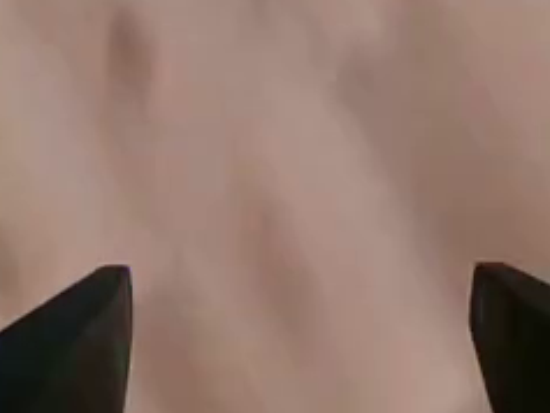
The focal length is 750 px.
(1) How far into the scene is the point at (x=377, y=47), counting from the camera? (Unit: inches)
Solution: Approx. 12.2in
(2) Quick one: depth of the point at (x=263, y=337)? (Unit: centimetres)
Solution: Approx. 31.6cm
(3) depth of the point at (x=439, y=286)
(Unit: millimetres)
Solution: Approx. 302mm
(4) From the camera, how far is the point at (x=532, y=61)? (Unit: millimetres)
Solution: Approx. 297mm
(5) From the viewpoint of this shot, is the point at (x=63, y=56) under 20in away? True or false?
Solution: True
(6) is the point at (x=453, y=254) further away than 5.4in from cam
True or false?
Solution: True
